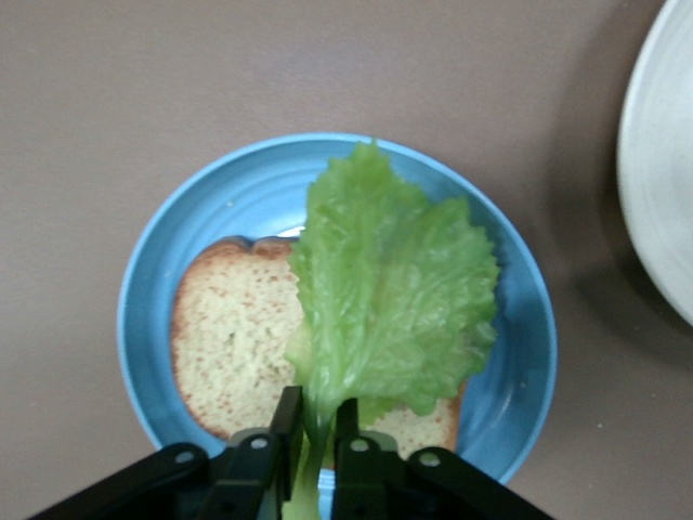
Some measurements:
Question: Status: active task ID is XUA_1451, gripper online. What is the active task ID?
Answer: The active task ID is XUA_1451.

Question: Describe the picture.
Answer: A black gripper holds a lettuce leaf over bread on a blue plate, with part of a whitish round dish at the right edge.

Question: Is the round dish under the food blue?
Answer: Yes, it's blue.

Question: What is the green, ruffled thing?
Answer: It is a lettuce leaf.

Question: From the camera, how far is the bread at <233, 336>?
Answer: Roughly 7 inches.

